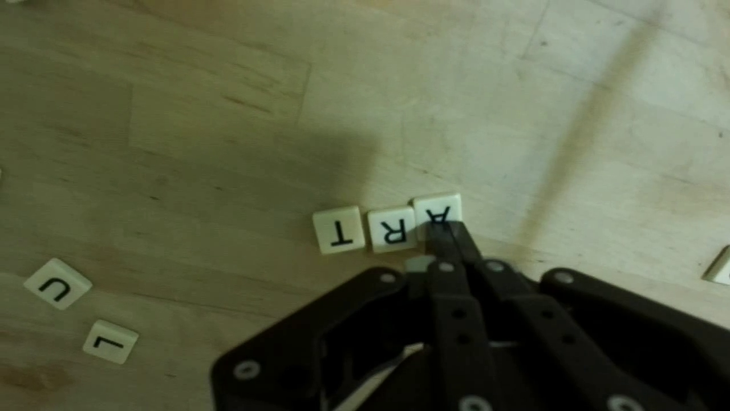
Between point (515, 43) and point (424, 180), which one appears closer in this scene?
point (515, 43)

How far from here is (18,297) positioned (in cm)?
17.9

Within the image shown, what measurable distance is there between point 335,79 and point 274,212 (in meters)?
0.058

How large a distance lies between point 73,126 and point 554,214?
0.611 feet

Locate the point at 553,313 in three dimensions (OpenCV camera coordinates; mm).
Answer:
(43, 25, 97)

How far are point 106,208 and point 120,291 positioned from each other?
0.040 meters

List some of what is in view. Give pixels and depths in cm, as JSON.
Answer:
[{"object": "block", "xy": [438, 203], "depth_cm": 16.9}]

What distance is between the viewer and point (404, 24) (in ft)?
0.452

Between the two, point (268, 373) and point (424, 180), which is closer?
point (268, 373)

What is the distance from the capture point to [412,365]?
0.090 meters

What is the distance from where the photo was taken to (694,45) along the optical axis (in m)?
0.147

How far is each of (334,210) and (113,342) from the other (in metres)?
0.118

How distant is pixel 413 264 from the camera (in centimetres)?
14.4

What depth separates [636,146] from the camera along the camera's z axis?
0.163 m

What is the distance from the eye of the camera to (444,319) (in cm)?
9.4

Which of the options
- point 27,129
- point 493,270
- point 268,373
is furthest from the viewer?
point 27,129

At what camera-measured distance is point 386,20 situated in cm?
13.7

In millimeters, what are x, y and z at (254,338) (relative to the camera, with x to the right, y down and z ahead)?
(-26, 30, 95)
